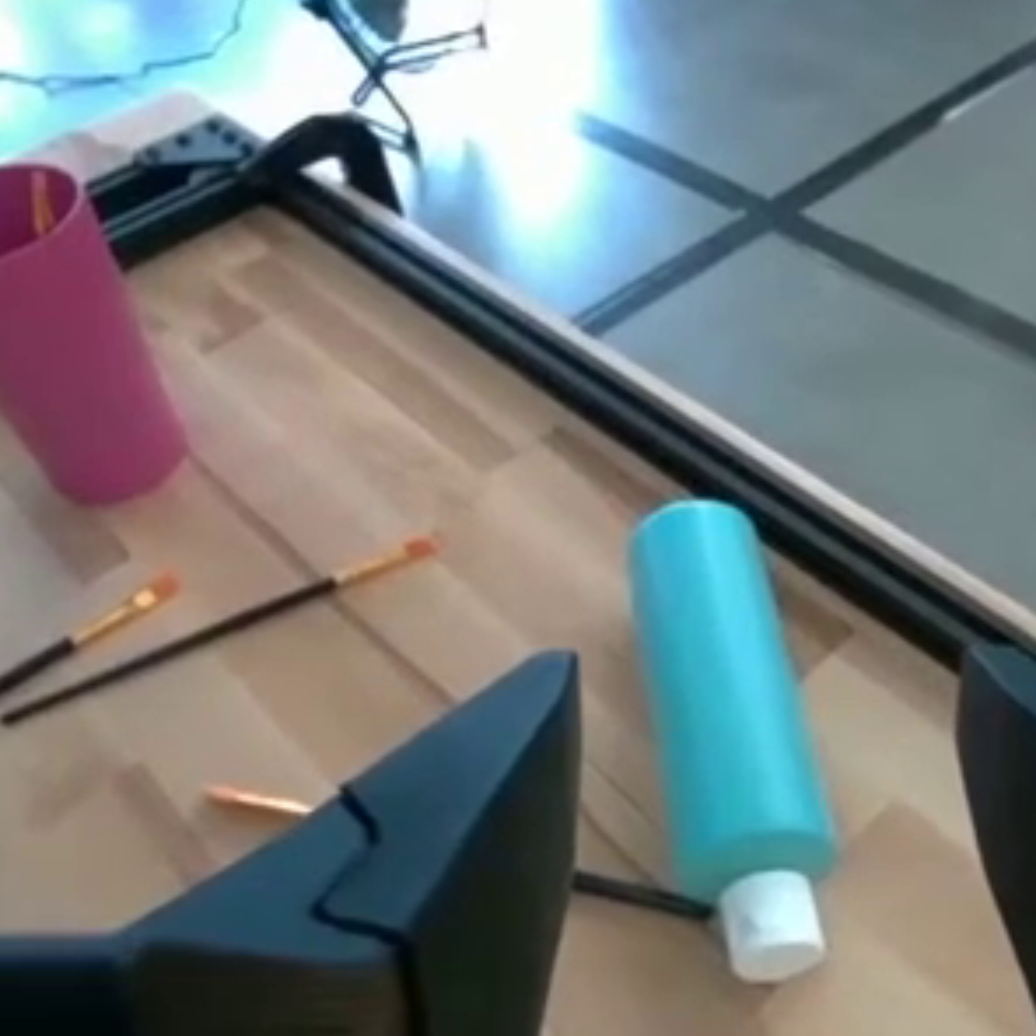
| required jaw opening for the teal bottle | 2.0 in. |
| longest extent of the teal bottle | 6.4 in. |
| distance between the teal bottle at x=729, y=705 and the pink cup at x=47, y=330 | 11.9 in. |
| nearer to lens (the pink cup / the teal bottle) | The teal bottle. |
